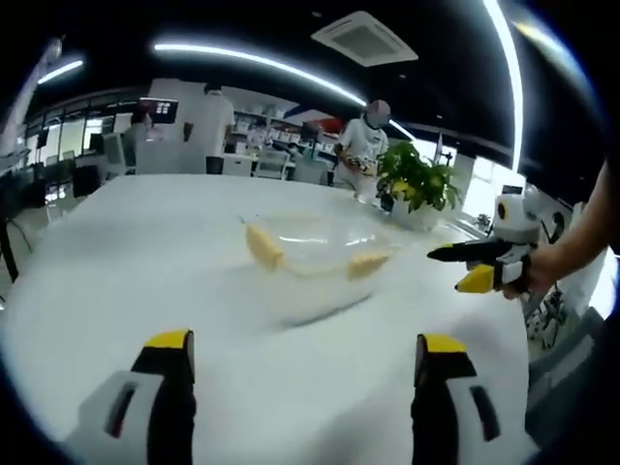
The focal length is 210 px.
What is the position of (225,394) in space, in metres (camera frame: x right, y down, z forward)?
(-0.058, 0.109, 0.104)

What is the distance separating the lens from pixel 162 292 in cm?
17.3

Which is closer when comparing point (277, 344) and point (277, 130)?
point (277, 344)

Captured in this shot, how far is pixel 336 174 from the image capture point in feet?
5.484

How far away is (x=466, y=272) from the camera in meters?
0.435

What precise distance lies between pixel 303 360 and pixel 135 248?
0.890ft

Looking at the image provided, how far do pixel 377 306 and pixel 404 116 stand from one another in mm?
5390

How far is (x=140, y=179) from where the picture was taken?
0.567 metres

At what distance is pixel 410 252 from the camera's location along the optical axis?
0.467 metres

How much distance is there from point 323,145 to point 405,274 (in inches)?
207.16

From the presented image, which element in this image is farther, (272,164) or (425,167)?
(272,164)

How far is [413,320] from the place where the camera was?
22.8 cm

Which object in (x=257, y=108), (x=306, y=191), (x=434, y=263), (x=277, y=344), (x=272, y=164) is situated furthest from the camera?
(x=257, y=108)

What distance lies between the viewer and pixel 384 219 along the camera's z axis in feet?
2.461

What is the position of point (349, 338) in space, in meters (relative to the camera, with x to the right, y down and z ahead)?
(0.041, 0.099, 0.185)

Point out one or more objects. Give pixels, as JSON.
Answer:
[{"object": "container", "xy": [314, 256]}]

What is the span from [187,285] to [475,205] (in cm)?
562.8

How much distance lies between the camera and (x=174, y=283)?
19.2 centimetres
